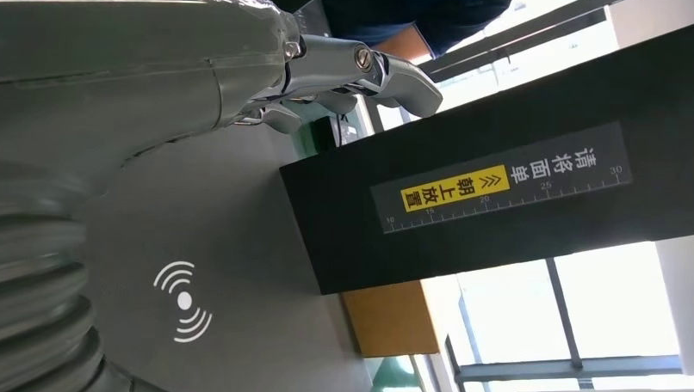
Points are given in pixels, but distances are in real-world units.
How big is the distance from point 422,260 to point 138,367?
0.831 feet

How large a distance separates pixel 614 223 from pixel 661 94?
10.4 cm

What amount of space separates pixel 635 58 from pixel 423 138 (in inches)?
6.56

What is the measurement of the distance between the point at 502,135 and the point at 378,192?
4.85 inches

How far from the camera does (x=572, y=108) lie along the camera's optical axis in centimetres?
29.8

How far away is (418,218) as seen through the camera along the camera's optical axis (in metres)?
0.360

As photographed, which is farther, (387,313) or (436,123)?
(387,313)

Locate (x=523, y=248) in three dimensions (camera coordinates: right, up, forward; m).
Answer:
(0.159, -0.048, 0.335)

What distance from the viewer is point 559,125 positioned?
0.995 feet

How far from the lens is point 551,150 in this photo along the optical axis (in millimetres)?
309

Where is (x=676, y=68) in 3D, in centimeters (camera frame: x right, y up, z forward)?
(24.0, 9.3, 27.2)

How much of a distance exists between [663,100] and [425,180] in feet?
0.611

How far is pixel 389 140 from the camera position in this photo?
35.3 cm

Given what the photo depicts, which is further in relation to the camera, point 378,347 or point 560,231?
point 378,347

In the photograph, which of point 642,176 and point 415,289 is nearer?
point 642,176

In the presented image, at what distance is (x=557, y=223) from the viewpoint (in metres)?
0.321

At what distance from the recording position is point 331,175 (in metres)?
0.385

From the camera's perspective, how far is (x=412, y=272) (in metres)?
0.374

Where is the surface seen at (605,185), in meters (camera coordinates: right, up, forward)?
(0.211, 0.009, 0.302)

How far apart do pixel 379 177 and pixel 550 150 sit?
0.150 m

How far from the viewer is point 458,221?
34.7cm
